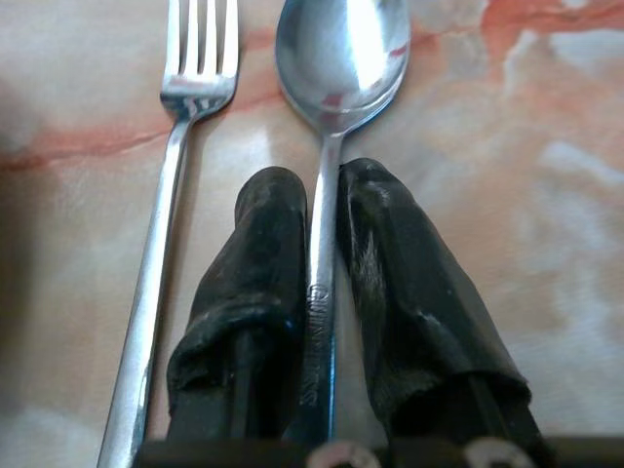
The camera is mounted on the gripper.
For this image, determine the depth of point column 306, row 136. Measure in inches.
4

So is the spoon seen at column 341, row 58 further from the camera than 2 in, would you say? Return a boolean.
True

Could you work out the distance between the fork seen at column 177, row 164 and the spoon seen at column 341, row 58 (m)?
0.05

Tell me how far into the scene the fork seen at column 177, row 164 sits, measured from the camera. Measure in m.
0.10

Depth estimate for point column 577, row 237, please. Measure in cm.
9

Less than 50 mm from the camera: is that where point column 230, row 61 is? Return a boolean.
False

